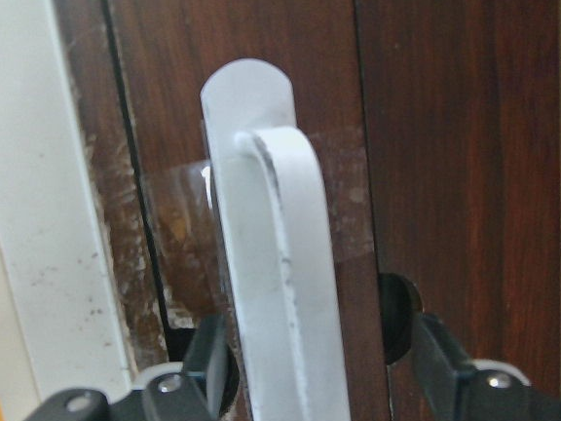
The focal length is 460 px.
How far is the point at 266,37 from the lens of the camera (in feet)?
0.478

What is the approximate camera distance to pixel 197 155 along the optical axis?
0.470 ft

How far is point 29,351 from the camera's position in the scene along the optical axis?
0.140 metres

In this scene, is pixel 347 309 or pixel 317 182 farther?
pixel 347 309

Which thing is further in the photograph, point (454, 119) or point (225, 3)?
point (454, 119)

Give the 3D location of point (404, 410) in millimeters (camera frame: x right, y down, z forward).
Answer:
(52, 83, 188)

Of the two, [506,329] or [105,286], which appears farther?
[506,329]

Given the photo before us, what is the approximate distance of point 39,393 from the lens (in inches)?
5.59

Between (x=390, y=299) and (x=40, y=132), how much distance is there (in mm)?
135

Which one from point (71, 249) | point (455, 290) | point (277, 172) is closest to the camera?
point (277, 172)

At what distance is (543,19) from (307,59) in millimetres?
107

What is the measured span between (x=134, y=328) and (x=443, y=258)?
121 millimetres

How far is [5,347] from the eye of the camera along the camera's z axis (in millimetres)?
137

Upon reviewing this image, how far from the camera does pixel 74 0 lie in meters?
0.128

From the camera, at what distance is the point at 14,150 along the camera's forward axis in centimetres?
13.0

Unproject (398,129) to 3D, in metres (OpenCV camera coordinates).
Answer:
(0.044, -0.030, 0.170)

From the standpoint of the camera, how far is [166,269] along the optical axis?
14.5 centimetres

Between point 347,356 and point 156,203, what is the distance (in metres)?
0.093

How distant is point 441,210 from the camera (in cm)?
18.2

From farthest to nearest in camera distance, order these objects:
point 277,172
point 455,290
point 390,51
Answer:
point 455,290, point 390,51, point 277,172

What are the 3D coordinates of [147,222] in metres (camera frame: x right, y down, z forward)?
(-0.041, 0.004, 0.142)

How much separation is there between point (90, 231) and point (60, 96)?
0.131 feet
